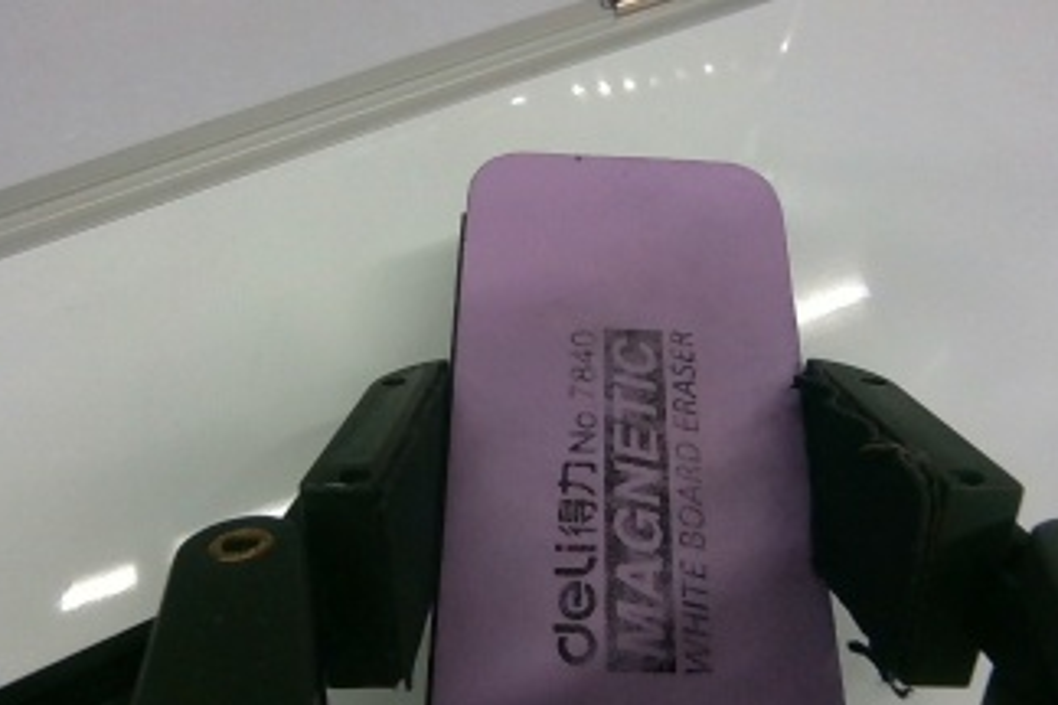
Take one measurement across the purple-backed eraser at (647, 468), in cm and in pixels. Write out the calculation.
True size ≈ 4.3 cm
Endpoints: (452, 468), (804, 468)
Size in pixels = 804 - 452 = 352 px
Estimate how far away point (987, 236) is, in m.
0.15
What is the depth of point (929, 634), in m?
0.07
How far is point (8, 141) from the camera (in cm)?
17.4
